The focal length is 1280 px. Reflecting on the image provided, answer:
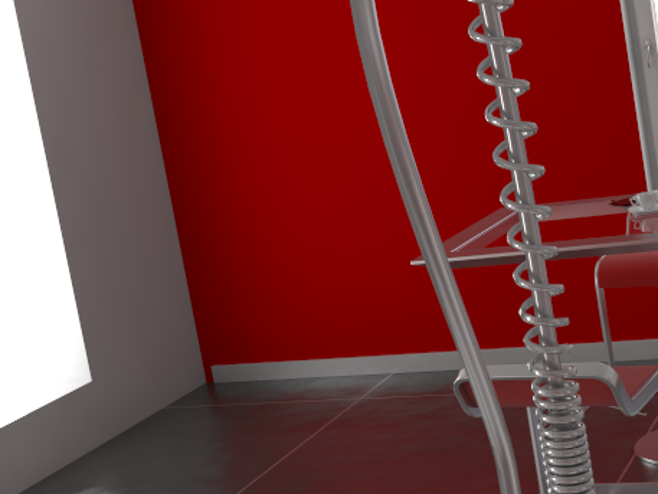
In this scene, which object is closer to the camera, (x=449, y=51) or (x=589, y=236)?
(x=589, y=236)

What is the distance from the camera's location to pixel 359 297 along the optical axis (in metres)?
6.36

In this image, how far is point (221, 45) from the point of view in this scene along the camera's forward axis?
252 inches

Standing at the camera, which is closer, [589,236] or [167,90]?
[589,236]

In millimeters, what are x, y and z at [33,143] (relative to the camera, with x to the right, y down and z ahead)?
(-1336, -474, 5902)

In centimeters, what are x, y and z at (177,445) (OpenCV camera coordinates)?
(-67, 89, 582)

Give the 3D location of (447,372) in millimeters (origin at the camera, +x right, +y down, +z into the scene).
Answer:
(573, 606, 6186)

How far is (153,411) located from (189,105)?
1.54 meters

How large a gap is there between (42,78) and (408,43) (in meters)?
1.69

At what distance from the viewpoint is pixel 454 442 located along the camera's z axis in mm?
5127

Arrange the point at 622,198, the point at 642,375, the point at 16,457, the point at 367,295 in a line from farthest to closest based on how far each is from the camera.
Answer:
the point at 367,295 > the point at 16,457 > the point at 622,198 > the point at 642,375

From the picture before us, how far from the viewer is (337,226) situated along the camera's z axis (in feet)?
20.8

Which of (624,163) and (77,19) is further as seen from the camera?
(77,19)

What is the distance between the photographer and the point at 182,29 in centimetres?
648

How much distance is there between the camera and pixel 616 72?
555 centimetres

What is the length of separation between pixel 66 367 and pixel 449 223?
1.92m

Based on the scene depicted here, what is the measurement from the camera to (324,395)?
6189 millimetres

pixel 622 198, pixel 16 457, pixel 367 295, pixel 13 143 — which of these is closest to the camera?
pixel 622 198

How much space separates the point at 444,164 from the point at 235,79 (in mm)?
1176

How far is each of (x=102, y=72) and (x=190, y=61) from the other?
45 cm

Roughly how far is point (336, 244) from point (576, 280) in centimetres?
123

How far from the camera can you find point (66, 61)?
239 inches

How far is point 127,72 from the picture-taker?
6.49 metres
